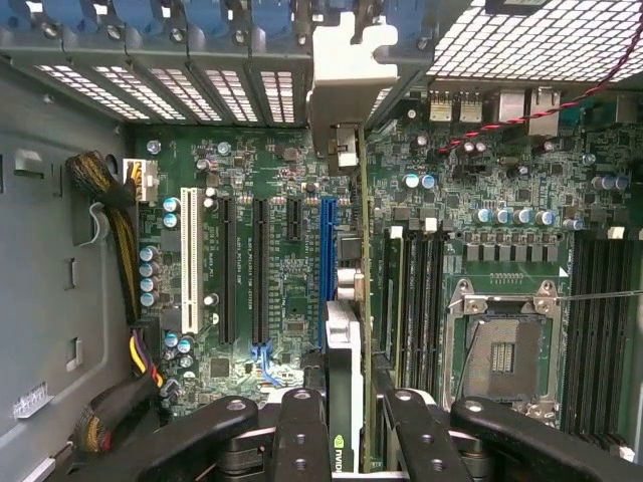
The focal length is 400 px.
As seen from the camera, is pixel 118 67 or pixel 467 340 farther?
pixel 467 340

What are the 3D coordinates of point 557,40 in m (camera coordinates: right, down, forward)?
(0.098, -0.085, 0.162)

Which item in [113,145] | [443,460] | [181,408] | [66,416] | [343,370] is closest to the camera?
[443,460]

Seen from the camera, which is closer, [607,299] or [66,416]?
[66,416]

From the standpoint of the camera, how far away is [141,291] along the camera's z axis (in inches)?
9.44

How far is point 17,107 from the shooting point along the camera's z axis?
146 mm

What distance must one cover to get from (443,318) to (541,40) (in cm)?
16.1

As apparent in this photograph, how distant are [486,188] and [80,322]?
24.1 cm

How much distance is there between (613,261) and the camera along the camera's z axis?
253 mm

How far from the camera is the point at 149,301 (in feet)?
0.773

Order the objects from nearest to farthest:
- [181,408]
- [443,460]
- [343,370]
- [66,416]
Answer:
1. [443,460]
2. [343,370]
3. [66,416]
4. [181,408]

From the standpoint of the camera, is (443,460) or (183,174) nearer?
(443,460)

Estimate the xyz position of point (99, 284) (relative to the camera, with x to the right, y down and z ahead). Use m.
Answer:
(-0.118, 0.021, 0.211)

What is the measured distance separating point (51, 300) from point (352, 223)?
16.0 centimetres

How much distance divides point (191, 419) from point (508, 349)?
0.742 feet

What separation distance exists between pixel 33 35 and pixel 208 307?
0.162m

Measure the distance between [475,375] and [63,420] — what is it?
23.1 centimetres

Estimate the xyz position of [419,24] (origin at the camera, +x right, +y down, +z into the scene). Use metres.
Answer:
(0.031, -0.069, 0.122)

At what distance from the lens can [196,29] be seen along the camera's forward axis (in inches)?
5.04

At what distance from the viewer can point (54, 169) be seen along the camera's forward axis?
0.170m

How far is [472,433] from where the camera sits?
0.095 metres

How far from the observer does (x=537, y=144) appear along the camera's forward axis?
242mm

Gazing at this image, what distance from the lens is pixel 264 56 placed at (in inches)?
5.19
